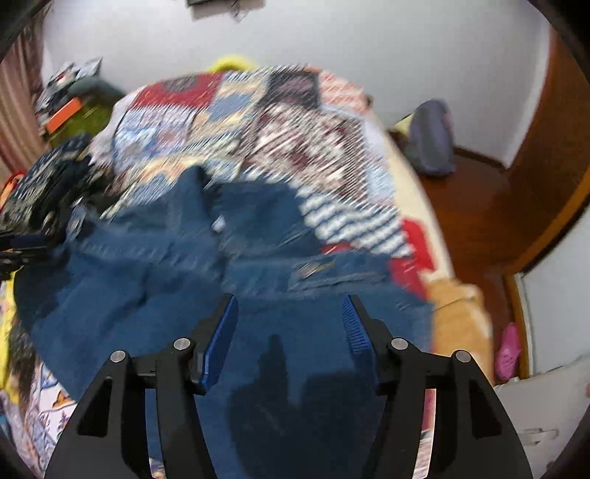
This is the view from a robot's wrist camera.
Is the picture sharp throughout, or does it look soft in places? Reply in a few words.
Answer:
Somewhat soft and blurry in places
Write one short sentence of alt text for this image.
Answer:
A robot gripper reaches over blue denim clothing laid on a bed with a patchwork-patterned cover.
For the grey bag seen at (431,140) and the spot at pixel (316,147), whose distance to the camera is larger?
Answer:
the grey bag seen at (431,140)
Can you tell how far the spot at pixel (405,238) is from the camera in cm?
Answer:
29.9 cm
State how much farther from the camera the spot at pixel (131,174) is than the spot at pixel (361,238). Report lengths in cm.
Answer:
8.2 cm
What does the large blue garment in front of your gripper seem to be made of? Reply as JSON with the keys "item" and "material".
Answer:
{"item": "blue garment", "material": "denim"}
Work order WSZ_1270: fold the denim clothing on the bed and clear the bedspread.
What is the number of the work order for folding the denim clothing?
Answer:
The work order number is WSZ_1270.
